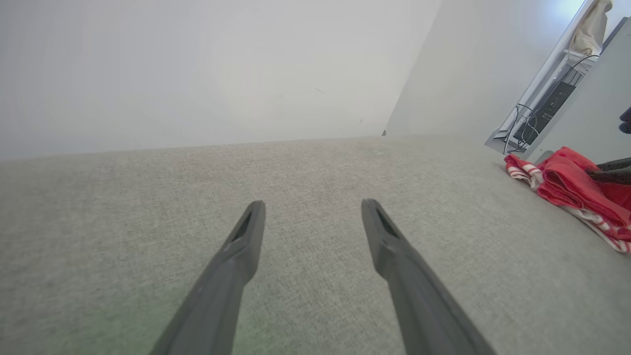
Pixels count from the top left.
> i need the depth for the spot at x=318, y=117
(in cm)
Roughly 43.6 centimeters from the viewpoint.
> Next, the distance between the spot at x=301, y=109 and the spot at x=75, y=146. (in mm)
It comes to 298 millimeters.
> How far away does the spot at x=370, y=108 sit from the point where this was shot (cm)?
Somewhere near 50.2 centimeters.
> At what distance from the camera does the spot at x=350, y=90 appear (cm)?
Somewhere near 44.6 centimeters.
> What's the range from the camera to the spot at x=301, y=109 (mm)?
I'd estimate 408 millimeters.
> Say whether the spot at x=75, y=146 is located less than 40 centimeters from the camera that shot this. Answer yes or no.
Yes
